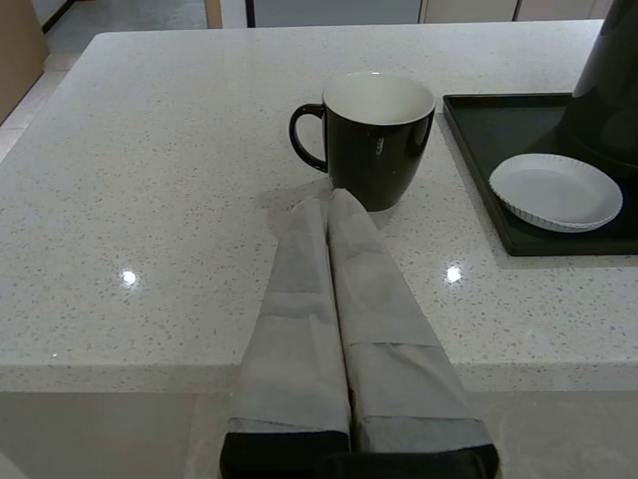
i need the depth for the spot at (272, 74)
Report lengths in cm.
67.5 cm

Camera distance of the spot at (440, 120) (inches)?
23.0 in

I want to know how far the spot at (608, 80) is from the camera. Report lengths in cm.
48.3 cm

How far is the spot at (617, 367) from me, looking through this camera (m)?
0.356 m

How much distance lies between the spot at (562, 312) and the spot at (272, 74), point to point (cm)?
47.0 cm

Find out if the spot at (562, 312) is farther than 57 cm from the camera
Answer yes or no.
no

